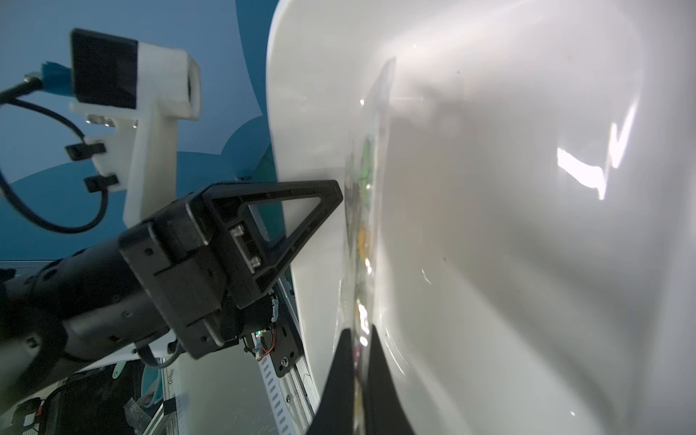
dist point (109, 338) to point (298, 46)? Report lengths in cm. About 16.4 centimeters
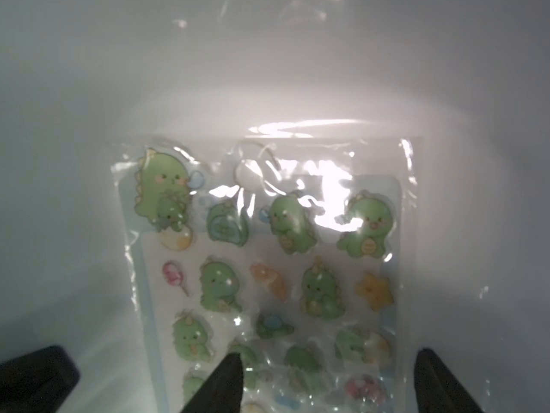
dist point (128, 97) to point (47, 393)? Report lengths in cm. About 7.8 centimeters
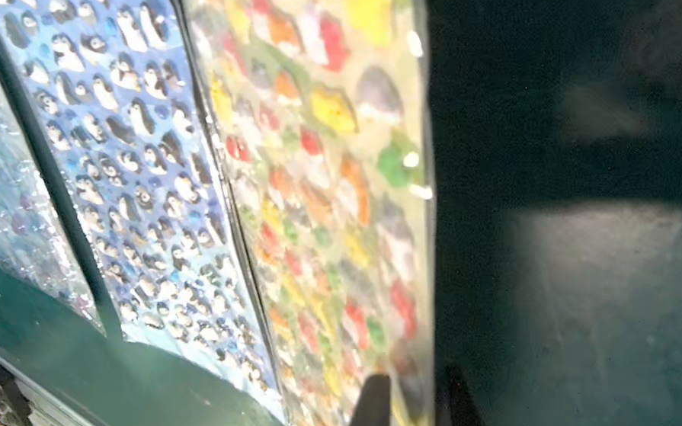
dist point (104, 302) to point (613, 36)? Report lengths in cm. About 25.1 centimeters
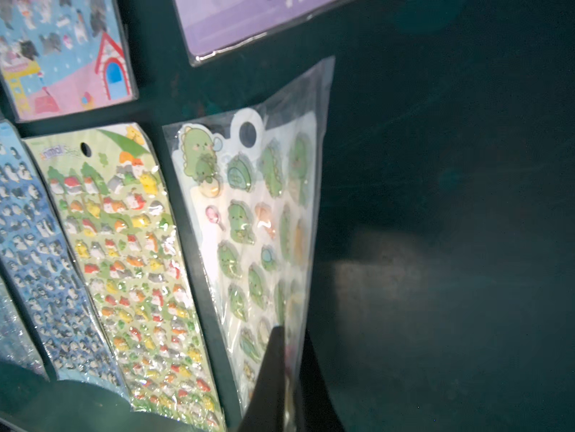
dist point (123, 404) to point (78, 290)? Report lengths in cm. About 11.7 centimeters
